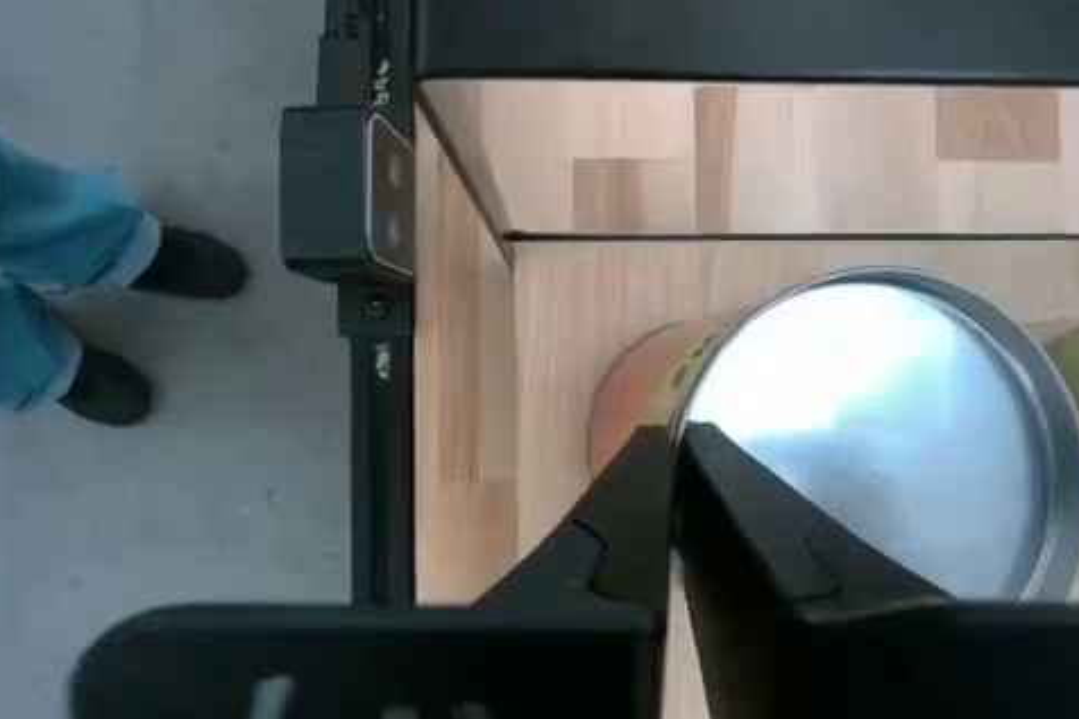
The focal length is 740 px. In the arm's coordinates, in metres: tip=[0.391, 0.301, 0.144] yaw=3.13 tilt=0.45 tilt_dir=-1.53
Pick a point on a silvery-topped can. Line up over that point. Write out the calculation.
Silvery-topped can: pixel (880, 432)
Going straight down, the gripper lands at: (645, 423)
Gap right in the picture ≈ 0.035 m
Gap up in the picture ≈ 0.003 m
Picture right, in the arm's axes = (cos(yaw), sin(yaw)) = (cos(3.13), sin(3.13)) = (-1.000, 0.012)
Picture up, in the arm's axes = (-sin(yaw), cos(yaw)) = (-0.012, -1.000)
Move = gap right × picture right + gap up × picture up = 0.035 × (-1.000, 0.012) + 0.003 × (-0.012, -1.000) = (-0.035, -0.003) m
New position = tip + move = (0.391, 0.301) + (-0.035, -0.003) = (0.356, 0.298) m
Length of the move = √((-0.035)² + (-0.003)²) = 0.035 m
Lined up before moving (within 0.02 m)? 0.035 ≥ 0.02, so no
